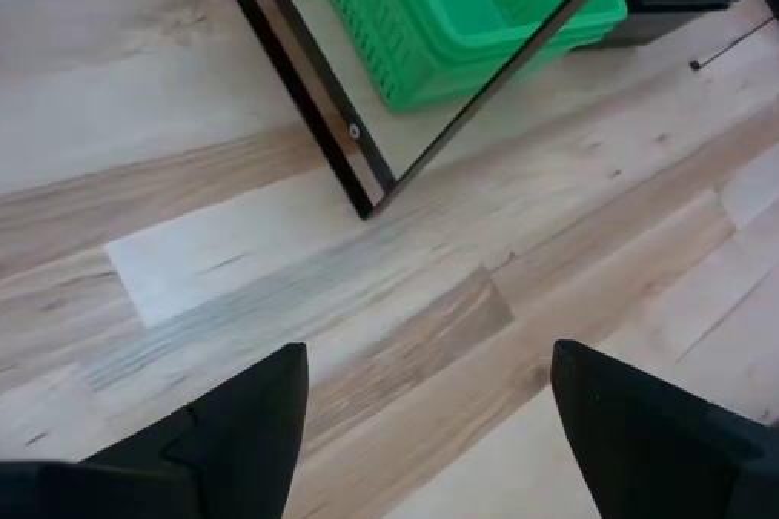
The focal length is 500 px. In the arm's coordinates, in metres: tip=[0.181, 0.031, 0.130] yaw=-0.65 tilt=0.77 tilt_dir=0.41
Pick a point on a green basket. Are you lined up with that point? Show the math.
Green basket: pixel (472, 42)
Going straight down, the gripper lands at: (276, 402)
Gap right in the picture ≈ 0.042 m
Gap up in the picture ≈ 0.131 m
Picture right, in the arm's axes = (cos(yaw), sin(yaw)) = (cos(-0.65), sin(-0.65)) = (0.796, -0.605)
Picture up, in the arm's axes = (-sin(yaw), cos(yaw)) = (0.605, 0.796)
Move = gap right × picture right + gap up × picture up = 0.042 × (0.796, -0.605) + 0.131 × (0.605, 0.796) = (0.113, 0.079) m
New position = tip + move = (0.181, 0.031) + (0.113, 0.079) = (0.294, 0.110) m
Length of the move = √(0.113² + 0.079²) = 0.138 m
Lined up (within 0.02 m)? 0.138 ≥ 0.02, so no
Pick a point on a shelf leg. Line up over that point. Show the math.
Shelf leg: pixel (304, 99)
Going straight down, the gripper lands at: (276, 402)
Gap right in the picture ≈ 0.006 m
Gap up in the picture ≈ 0.172 m
Picture right, in the arm's axes = (cos(yaw), sin(yaw)) = (cos(-0.65), sin(-0.65)) = (0.796, -0.605)
Picture up, in the arm's axes = (-sin(yaw), cos(yaw)) = (0.605, 0.796)
Move = gap right × picture right + gap up × picture up = 0.006 × (0.796, -0.605) + 0.172 × (0.605, 0.796) = (0.109, 0.133) m
New position = tip + move = (0.181, 0.031) + (0.109, 0.133) = (0.290, 0.164) m
Length of the move = √(0.109² + 0.133²) = 0.172 m
Already lined up (within 0.02 m)? 0.172 ≥ 0.02, so no
